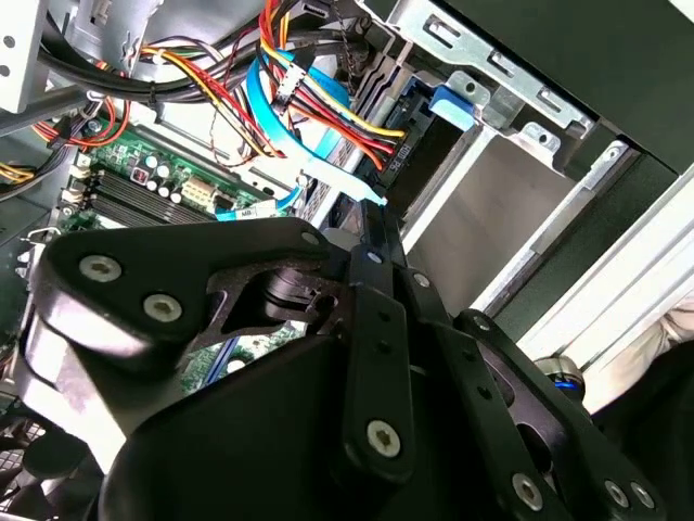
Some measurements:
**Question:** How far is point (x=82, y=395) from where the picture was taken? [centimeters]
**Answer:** About 6.8 cm.

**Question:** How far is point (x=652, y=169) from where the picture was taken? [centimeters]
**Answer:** About 15.4 cm.

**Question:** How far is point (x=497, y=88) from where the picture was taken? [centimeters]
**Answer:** About 15.9 cm.

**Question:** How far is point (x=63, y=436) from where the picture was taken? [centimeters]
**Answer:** About 32.3 cm.

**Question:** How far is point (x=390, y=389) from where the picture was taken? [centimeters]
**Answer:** About 7.5 cm.

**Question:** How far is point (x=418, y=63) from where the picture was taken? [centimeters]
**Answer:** About 17.4 cm.

